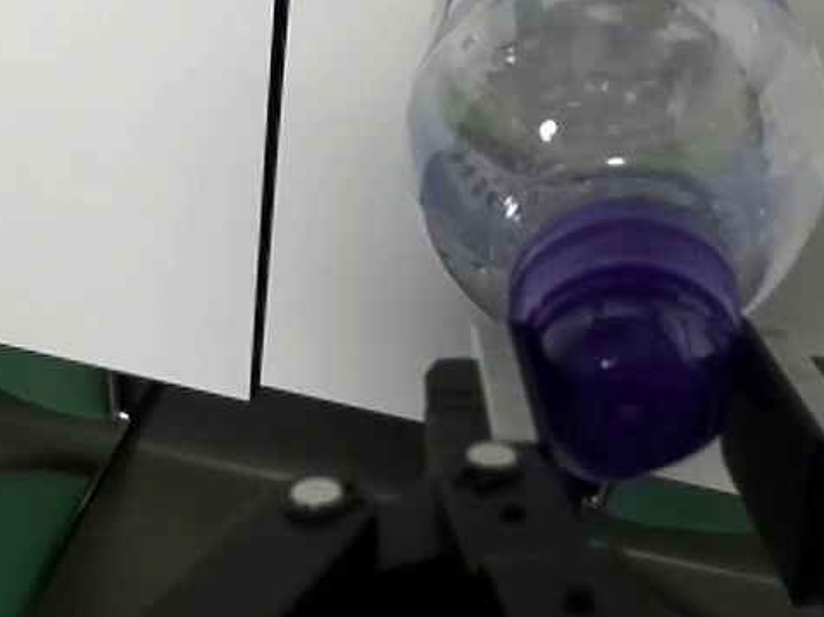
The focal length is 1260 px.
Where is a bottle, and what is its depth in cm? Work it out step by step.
Location: (623, 73)
Edge pixels: (416, 183), (793, 21)
Apparent size = √((793 − 416)² + (183 − 21)²) = 410 px
True size ≈ 6.3 cm
Distance = focal length × true size / apparent size = 1260 × 6.3 / 410 = 19.4 cm
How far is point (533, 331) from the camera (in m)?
0.17
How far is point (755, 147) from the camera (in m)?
0.19
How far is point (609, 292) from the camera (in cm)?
16.2
